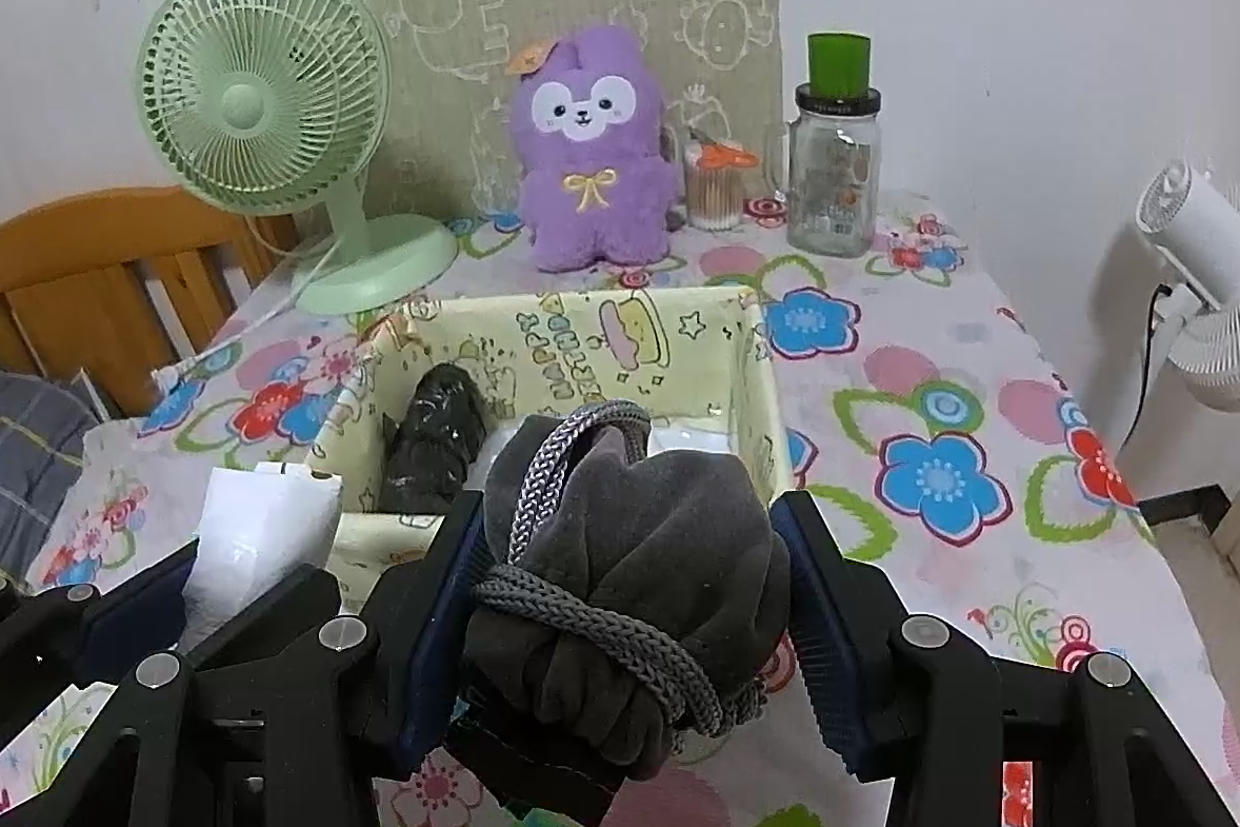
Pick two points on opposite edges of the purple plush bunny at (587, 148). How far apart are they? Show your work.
Real span ≈ 12.4 cm
Endpoints: (518, 157), (659, 140)
Apparent span = √((659 − 518)² + (157 − 140)²) = 142 px
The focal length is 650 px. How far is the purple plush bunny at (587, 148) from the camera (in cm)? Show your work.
Depth = focal length × real span ÷ apparent span = 650 × 12.4 ÷ 142 = 56.8 cm
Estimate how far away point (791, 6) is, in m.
0.548
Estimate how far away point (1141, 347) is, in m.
0.574
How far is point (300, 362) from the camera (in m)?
0.483
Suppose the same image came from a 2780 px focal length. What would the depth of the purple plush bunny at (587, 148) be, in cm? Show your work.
Depth = focal length × real span ÷ apparent span = 2780 × 12.4 ÷ 142 = 242.8 cm
